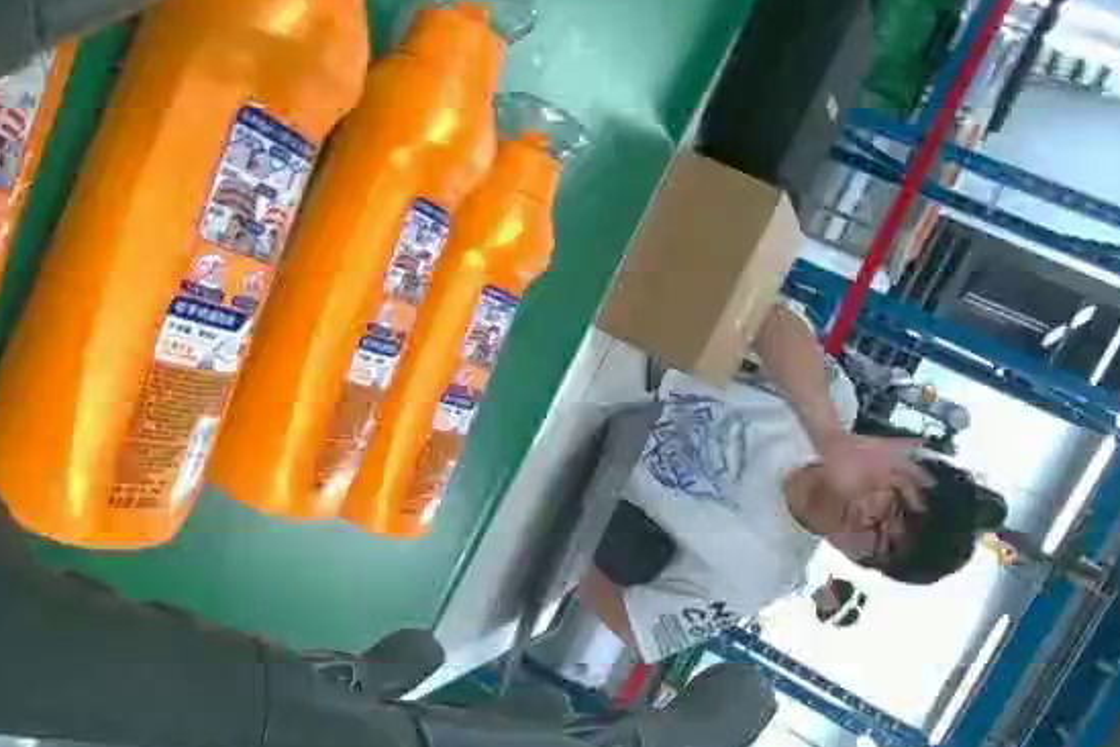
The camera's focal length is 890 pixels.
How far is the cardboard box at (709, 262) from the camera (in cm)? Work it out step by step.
True size ≈ 20.5 cm
Edge pixels: (662, 360), (751, 178)
Size in pixels = √((751 - 662)² + (360 - 178)²) = 203 px
Distance = focal length × true size / size in pixels = 890 × 20.5 / 203 = 89.9 cm
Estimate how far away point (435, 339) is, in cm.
55.8
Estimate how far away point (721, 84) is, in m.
0.91
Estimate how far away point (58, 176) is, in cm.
32.4
